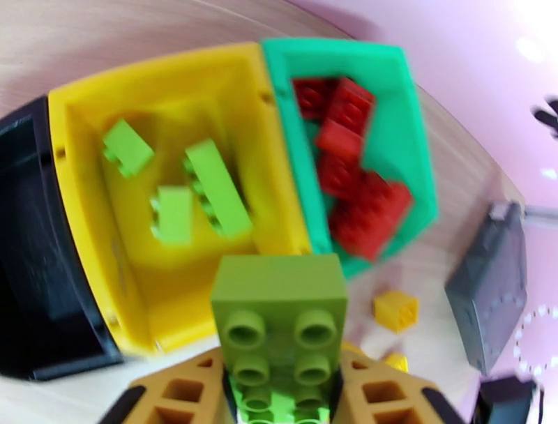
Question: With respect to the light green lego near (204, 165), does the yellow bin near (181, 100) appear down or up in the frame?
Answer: Up

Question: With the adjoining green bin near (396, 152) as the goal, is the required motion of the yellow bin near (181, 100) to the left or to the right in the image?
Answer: Right

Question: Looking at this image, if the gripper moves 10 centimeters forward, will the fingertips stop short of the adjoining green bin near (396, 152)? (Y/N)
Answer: Y

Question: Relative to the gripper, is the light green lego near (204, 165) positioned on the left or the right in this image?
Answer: Left

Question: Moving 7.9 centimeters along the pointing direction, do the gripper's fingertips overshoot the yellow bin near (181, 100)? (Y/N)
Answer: N

